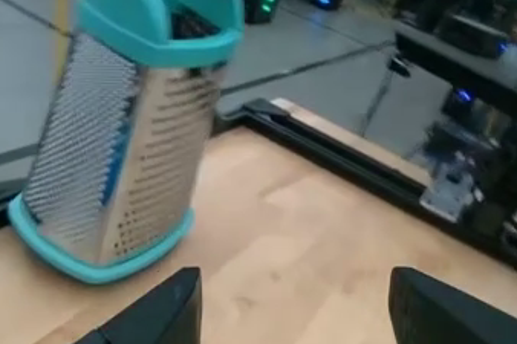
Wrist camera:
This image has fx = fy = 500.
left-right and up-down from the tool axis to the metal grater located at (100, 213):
left: 11.8 cm / down: 7.7 cm
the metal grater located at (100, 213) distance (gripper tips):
27.4 cm
